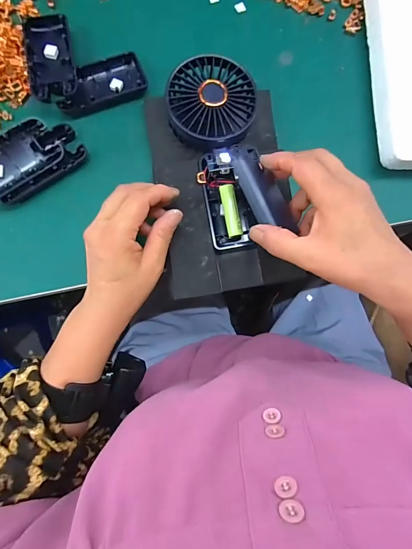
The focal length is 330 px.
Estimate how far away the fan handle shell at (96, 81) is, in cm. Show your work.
Endpoints: (56, 103), (144, 74)
True size ≈ 9.7 cm
Size in the image = √((144 − 56)² + (103 − 74)²) = 93 px
Depth = focal length × true size / size in the image = 330 × 9.7 / 93 = 34.4 cm
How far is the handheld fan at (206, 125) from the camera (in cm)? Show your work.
Endpoints: (216, 54), (216, 249)
True size ≈ 19.1 cm
Size in the image = 249 − 54 = 195 px
Depth = focal length × true size / size in the image = 330 × 19.1 / 195 = 32.3 cm
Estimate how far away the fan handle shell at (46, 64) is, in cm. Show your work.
Endpoints: (38, 16), (50, 102)
True size ≈ 8.7 cm
Size in the image = √((50 − 38)² + (102 − 16)²) = 87 px
Depth = focal length × true size / size in the image = 330 × 8.7 / 87 = 33.0 cm
